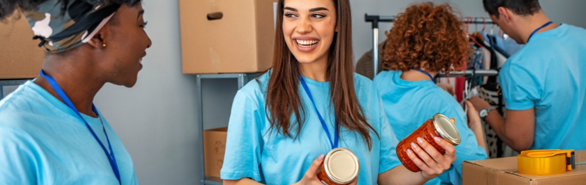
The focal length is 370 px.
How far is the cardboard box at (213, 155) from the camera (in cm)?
214.0
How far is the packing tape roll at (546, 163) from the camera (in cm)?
104.2
